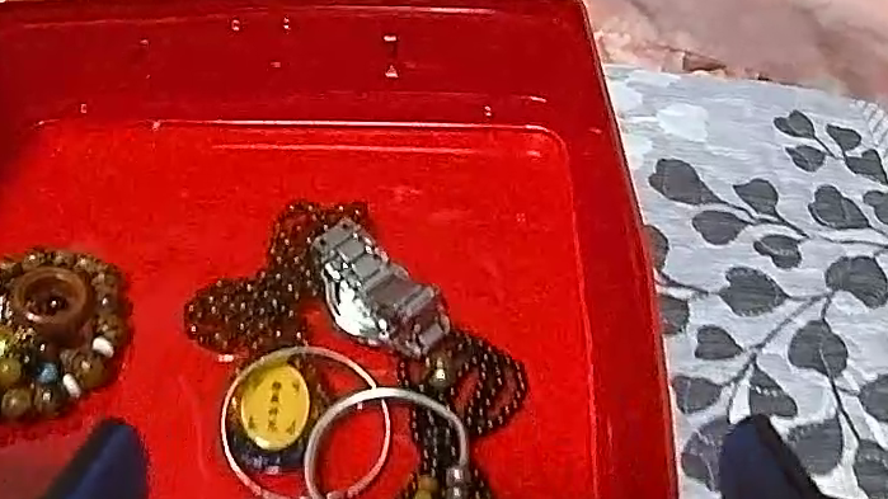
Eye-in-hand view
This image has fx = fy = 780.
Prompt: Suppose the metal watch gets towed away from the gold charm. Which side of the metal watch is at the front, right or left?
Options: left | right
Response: right

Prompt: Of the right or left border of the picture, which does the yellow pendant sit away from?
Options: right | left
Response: right

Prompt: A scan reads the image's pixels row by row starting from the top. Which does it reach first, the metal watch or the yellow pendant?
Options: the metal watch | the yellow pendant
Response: the metal watch

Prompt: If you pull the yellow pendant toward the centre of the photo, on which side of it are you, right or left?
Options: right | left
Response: right

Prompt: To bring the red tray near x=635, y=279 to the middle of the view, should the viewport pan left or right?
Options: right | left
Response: right

